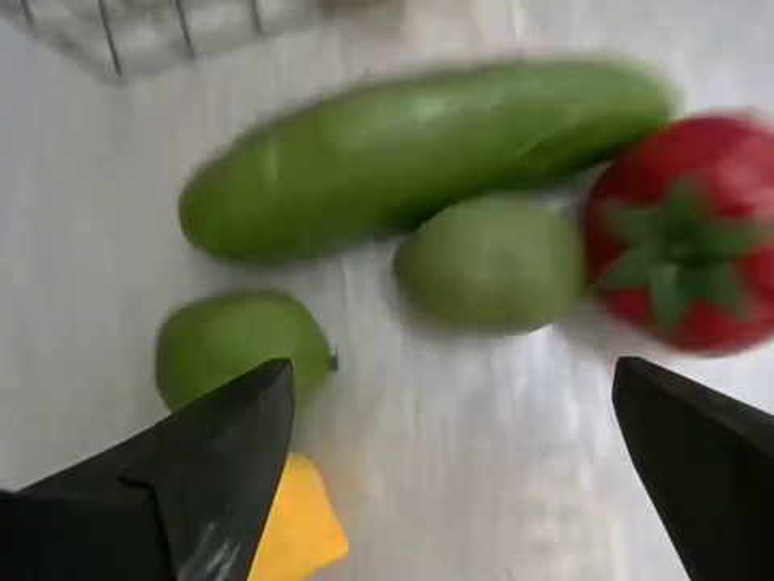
Question: Someone wants to drag the tomato seen at 719,228 to the cucumber seen at 416,149. Do they drag it right or left in the picture?
Answer: left

Question: If the gripper were moved 6 centimeters forward, would its fingertips stop short of the tomato seen at 719,228? Return a boolean.
Answer: False

Question: Which vertical direction in the image takes the gripper toward the cucumber seen at 416,149, down or up?
Answer: up

